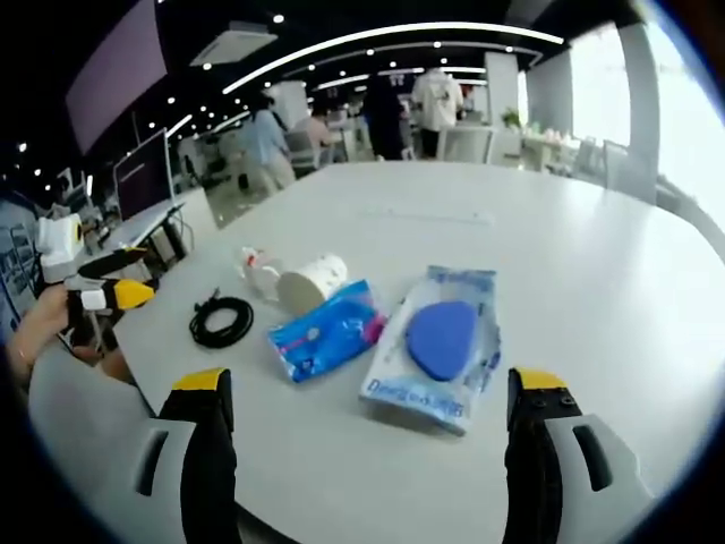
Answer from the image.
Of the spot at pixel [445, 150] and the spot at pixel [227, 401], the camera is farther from the spot at pixel [445, 150].
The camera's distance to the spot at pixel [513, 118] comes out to two hundred thirty-seven centimetres.
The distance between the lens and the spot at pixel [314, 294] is twenty-six centimetres.
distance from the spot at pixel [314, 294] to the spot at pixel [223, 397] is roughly nineteen centimetres
